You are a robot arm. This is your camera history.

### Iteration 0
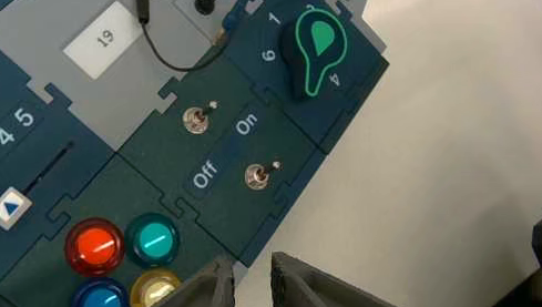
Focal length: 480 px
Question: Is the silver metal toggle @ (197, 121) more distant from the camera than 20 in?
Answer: No

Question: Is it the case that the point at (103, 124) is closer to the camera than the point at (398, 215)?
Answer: Yes

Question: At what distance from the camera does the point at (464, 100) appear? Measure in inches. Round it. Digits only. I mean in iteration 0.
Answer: 22


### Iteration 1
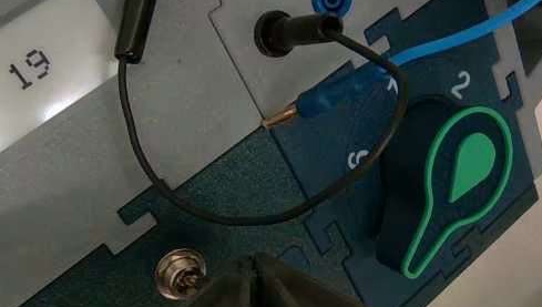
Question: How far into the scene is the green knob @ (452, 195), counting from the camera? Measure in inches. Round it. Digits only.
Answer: 7

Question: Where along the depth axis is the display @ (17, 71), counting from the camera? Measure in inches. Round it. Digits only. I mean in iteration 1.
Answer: 5

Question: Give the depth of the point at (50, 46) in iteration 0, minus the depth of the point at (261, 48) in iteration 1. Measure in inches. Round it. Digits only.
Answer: 5


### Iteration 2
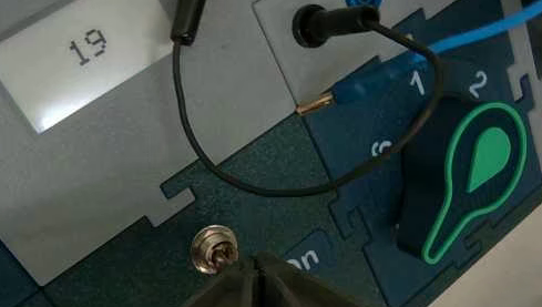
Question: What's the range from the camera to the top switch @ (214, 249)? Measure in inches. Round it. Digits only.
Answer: 6

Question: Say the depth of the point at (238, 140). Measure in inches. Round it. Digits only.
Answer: 6

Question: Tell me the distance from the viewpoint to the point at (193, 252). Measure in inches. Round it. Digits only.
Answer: 6

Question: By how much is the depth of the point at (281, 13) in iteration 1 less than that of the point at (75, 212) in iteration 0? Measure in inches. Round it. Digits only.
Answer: 4

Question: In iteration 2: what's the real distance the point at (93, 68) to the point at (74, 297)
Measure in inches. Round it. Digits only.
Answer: 3

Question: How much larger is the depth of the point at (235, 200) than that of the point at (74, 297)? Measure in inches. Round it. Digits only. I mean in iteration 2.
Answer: 1

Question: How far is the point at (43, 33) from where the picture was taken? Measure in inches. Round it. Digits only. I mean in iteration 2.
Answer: 5

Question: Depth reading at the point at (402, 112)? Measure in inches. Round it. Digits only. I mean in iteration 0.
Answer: 20

